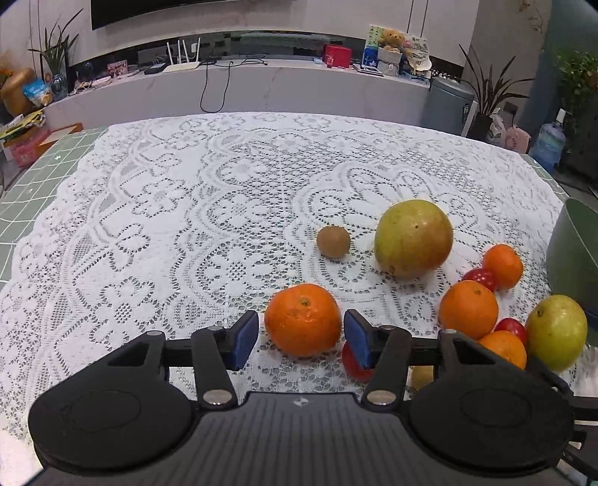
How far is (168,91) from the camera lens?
1.205 meters

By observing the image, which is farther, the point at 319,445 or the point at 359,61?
the point at 359,61

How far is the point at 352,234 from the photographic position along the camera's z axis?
0.252 m

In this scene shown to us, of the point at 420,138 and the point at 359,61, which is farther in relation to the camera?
the point at 359,61

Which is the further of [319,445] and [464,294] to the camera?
[464,294]

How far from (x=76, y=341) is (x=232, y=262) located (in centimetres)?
14.8

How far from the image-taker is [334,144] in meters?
0.377

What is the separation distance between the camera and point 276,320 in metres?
0.157

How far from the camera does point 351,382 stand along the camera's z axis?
0.534 ft

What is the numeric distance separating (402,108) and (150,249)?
63.94 inches

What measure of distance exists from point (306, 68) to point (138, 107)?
0.954 metres

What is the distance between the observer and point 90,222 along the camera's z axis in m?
0.237

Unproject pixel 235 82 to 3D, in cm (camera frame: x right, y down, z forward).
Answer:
(-33.8, -87.4, 123.8)

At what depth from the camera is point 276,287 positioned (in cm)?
21.0

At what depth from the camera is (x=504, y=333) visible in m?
0.149

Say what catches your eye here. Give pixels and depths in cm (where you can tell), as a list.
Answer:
- mandarin (302, 319): 15.3 cm
- white lace tablecloth (168, 231)
- cherry tomato (353, 365)

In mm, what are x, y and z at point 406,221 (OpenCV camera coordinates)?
(78, -21, 193)

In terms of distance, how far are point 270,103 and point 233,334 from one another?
1.497 meters
